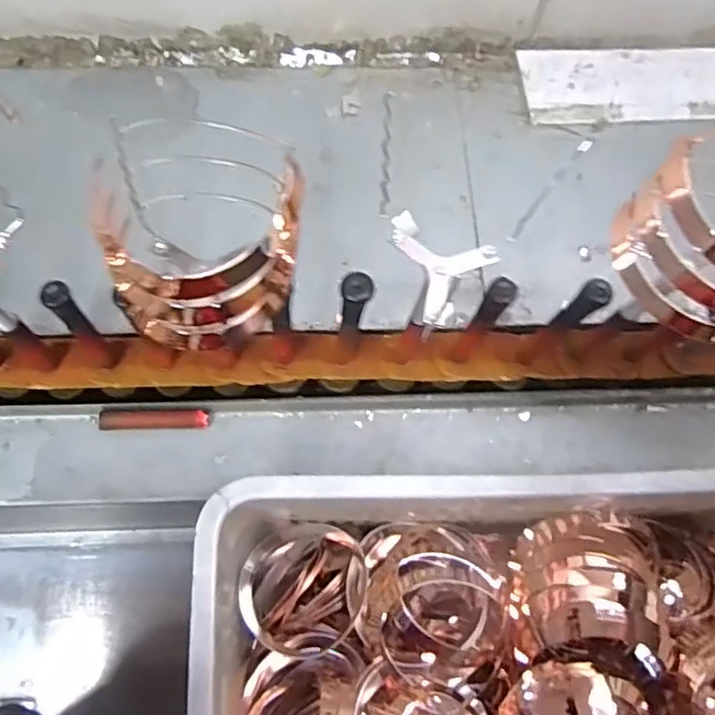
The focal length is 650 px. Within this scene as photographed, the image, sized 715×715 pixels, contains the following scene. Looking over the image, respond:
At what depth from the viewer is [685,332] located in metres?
0.450

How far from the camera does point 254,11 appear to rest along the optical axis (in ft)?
2.292

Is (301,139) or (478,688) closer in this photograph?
(478,688)

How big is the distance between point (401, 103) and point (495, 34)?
14.4 centimetres

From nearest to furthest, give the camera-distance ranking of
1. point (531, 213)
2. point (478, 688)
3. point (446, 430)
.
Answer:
1. point (478, 688)
2. point (446, 430)
3. point (531, 213)

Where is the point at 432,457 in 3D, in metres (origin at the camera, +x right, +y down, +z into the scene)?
(0.065, 0.091, 0.587)

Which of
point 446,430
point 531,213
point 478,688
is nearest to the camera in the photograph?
point 478,688

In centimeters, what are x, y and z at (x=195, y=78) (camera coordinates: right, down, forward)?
(-17.9, -30.3, 70.7)

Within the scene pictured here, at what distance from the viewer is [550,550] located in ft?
1.758

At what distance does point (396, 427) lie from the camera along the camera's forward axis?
59.8cm

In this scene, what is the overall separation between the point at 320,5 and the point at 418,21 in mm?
112

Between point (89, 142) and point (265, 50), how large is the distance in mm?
224

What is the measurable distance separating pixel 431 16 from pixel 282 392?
0.441 meters

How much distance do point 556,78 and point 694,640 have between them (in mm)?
583

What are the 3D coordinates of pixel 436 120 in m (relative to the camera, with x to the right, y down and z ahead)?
(0.083, -0.254, 0.711)

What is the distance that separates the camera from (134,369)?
566 millimetres

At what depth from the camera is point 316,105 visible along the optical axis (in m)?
0.708

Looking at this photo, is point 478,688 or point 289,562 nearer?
point 478,688

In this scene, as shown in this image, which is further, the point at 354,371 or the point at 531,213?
the point at 531,213

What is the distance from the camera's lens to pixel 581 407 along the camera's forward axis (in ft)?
2.046

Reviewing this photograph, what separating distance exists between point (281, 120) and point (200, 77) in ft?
0.336

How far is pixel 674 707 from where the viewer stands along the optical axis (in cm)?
53.9

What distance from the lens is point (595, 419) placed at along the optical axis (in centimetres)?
62.3
